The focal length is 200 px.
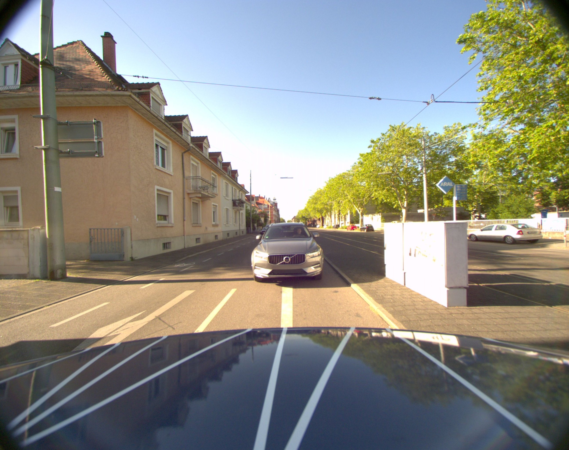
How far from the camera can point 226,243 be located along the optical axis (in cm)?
1876

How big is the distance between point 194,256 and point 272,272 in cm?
830

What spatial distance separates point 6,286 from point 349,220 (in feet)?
229

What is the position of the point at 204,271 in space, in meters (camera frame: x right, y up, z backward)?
(-3.18, -1.72, -7.87)

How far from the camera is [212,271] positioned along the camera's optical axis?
7.78 m

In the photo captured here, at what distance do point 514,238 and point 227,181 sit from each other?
25951mm

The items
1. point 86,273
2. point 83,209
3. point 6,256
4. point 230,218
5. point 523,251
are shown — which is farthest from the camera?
point 230,218

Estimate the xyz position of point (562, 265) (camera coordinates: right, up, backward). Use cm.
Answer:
(917, -127, -661)

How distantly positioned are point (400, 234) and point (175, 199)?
13.1m

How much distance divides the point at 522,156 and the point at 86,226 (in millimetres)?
26490

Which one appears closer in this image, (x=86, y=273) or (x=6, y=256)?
(x=6, y=256)

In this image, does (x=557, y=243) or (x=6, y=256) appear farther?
(x=557, y=243)

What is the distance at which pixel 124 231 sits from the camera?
354 inches

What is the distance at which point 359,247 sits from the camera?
13.0 metres

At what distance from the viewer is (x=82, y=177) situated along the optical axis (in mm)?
9179

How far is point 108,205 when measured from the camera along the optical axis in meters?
9.22

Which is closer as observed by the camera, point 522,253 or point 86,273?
point 86,273

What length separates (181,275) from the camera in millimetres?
7214

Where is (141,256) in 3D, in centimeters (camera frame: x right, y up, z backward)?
(-712, -146, -985)

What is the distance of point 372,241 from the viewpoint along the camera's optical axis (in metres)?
16.4

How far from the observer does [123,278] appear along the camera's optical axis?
689 cm

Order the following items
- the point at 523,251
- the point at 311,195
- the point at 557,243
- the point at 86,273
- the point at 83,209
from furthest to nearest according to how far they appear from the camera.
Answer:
the point at 311,195 → the point at 557,243 → the point at 523,251 → the point at 83,209 → the point at 86,273

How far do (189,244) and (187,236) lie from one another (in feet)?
1.87
